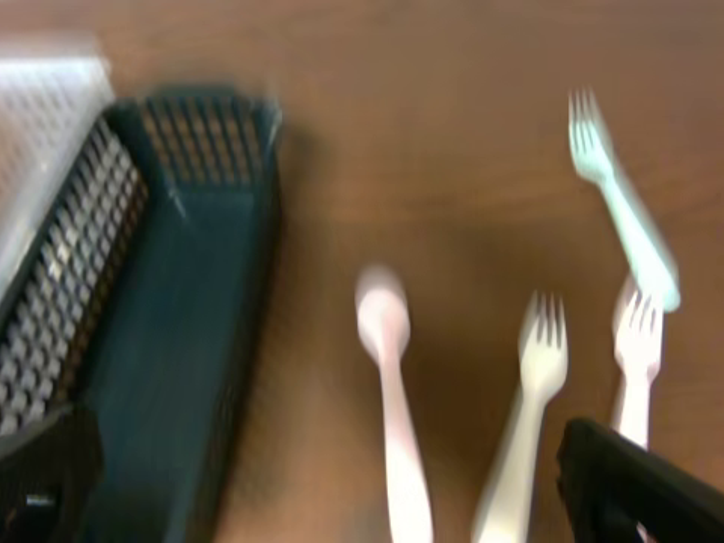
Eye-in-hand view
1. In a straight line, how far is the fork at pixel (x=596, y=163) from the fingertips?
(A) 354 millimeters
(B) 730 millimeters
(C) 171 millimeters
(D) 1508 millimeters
(A)
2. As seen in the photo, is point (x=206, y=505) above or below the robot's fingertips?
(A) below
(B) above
(A)
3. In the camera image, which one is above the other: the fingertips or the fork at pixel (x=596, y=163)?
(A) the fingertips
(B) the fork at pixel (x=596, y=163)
(B)
